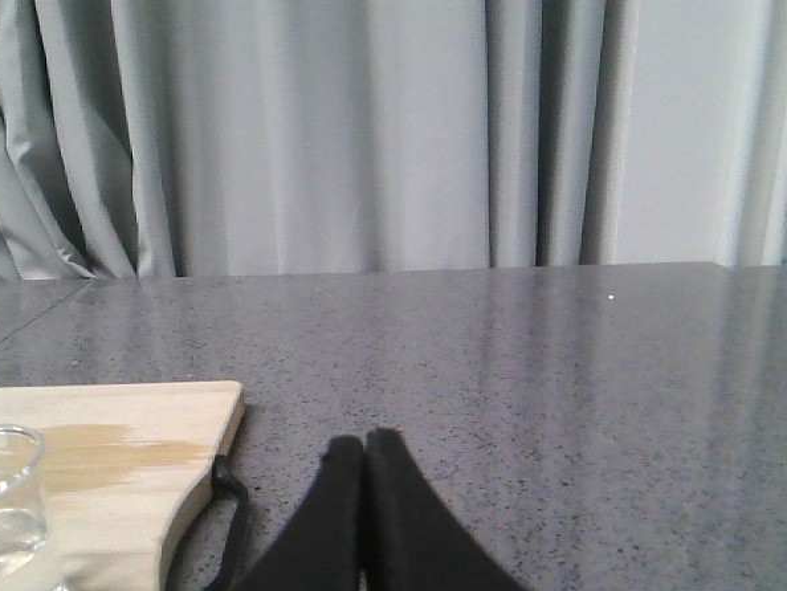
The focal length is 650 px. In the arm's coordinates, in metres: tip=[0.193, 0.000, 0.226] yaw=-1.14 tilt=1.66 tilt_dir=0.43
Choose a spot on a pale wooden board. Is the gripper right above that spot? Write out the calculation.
Pale wooden board: pixel (131, 447)
Going straight down, the gripper lands: below the picture
Error right in the picture ≈ -0.121 m
Error up in the picture ≈ 0.187 m
Picture right, in the arm's axes = (cos(yaw), sin(yaw)) = (cos(-1.14), sin(-1.14)) = (0.418, -0.909)
Picture up, in the arm's axes = (-sin(yaw), cos(yaw)) = (0.909, 0.418)
Move = error right · picture right + error up · picture up = -0.121 · (0.418, -0.909) + 0.187 · (0.909, 0.418) = (0.119, 0.188) m
Target = tip + move = (0.193, 0.000) + (0.119, 0.188) = (0.312, 0.188) m
Distance to move = √(0.119² + 0.188²) = 0.222 m
Lined up (within 0.02 m)? 0.222 ≥ 0.02, so no
